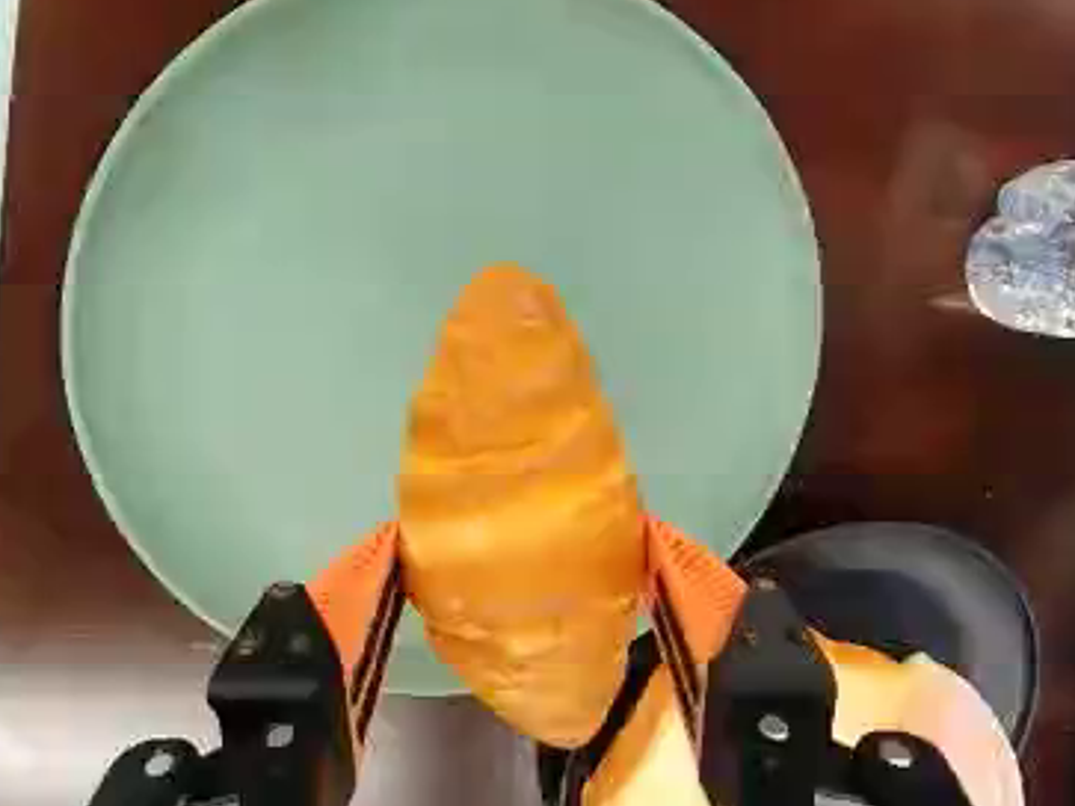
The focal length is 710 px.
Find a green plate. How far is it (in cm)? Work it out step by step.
Pixel: (413, 120)
Edge pixels: (62, 330), (805, 210)
Size in pixels = √((805 − 62)² + (330 − 210)²) = 753 px
Actual size ≈ 24.0 cm
Depth = focal length × actual size ÷ size in pixels = 710 × 24.0 ÷ 753 = 22.6 cm
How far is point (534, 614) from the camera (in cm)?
17.1
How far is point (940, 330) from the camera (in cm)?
29.8
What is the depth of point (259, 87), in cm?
19.8
